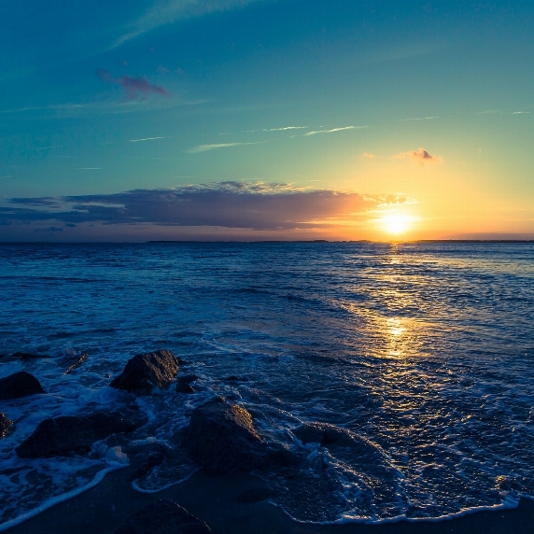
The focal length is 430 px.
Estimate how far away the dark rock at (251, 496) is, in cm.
423.0
